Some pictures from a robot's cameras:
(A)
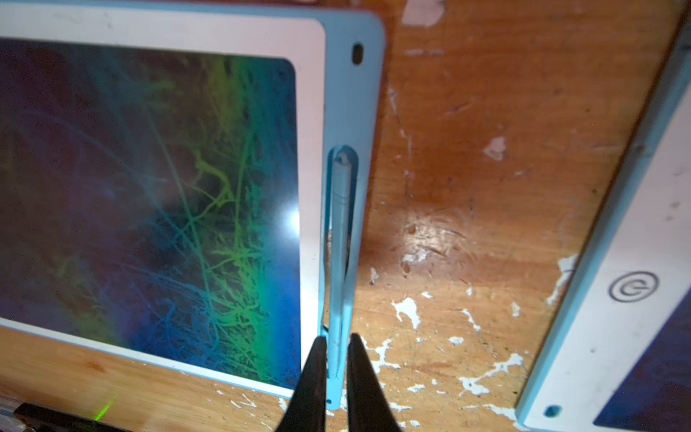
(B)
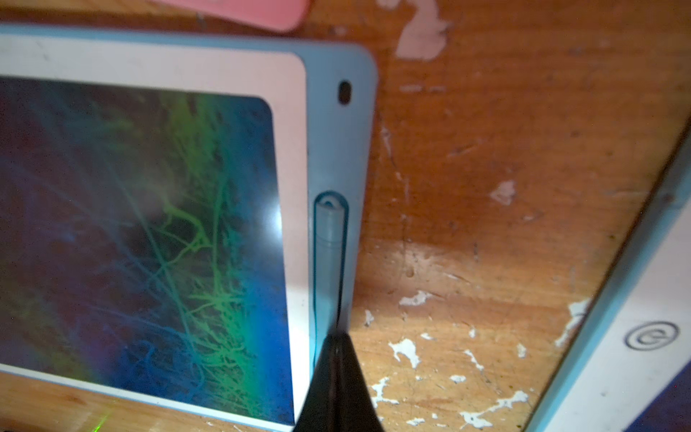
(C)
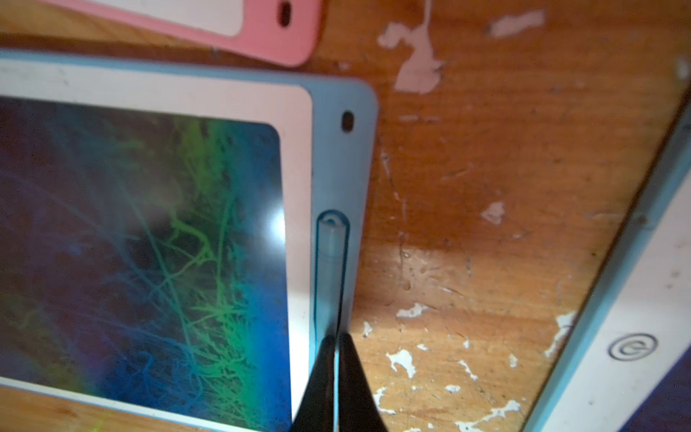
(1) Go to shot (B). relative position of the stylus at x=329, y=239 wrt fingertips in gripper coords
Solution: Left 0.1 inches; up 1.8 inches; forward 0.1 inches.
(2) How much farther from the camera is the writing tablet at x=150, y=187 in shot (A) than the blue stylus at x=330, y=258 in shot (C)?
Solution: 0.8 inches.
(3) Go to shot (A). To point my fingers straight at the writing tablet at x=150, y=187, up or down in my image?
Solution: Up.
